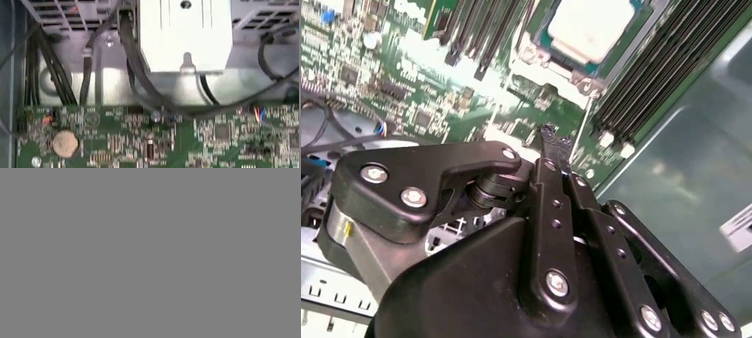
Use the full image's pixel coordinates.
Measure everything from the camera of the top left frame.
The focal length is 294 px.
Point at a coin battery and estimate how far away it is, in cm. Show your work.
Location: (66, 143)
Edge pixels: (55, 134), (74, 153)
Apparent size = sqrt((74 - 55)^2 + (153 - 134)^2) = 27 px
Real size ≈ 2.1 cm
Distance from the camera = focal length * real size / apparent size = 294 * 2.1 / 27 = 22.9 cm
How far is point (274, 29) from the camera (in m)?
0.240
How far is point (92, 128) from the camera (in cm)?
23.2
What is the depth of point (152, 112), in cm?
23.1
